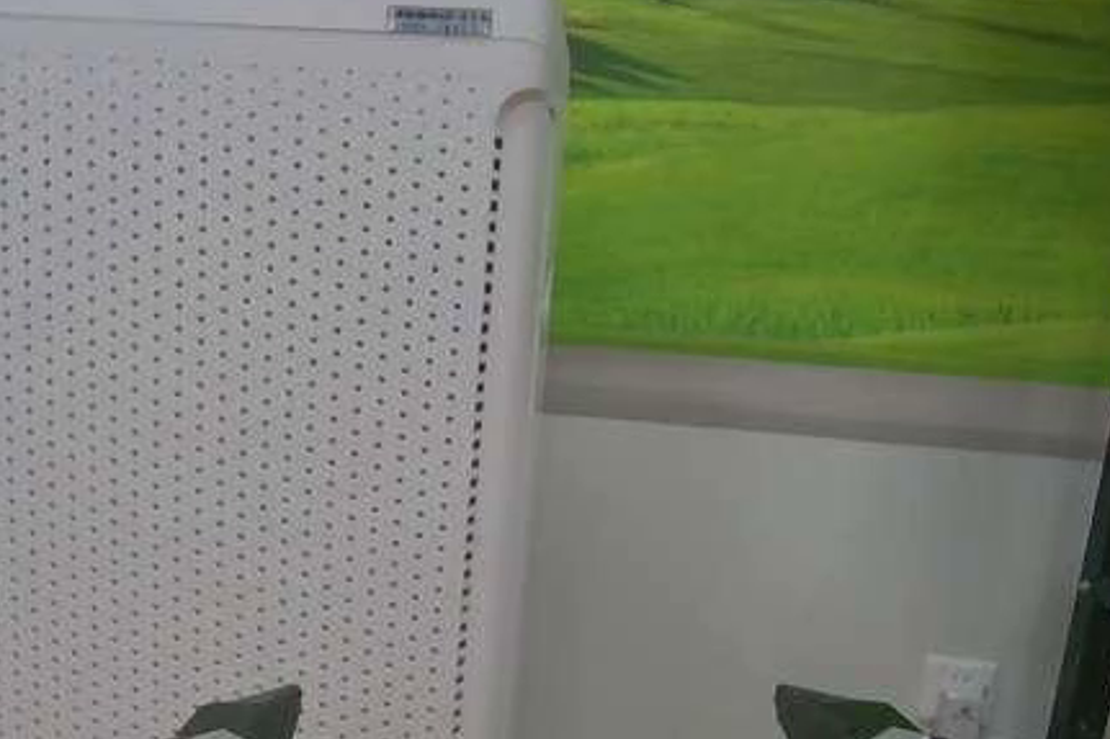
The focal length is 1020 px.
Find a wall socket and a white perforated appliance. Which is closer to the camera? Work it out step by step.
Wall socket: at (956, 688), depth ~ 123.2 cm
White perforated appliance: at (184, 238), depth ~ 73.0 cm
Compare the depths: 73.0 < 123.2
Answer: white perforated appliance
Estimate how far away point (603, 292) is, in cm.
121.0
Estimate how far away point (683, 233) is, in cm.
118.3
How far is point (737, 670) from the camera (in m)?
1.28
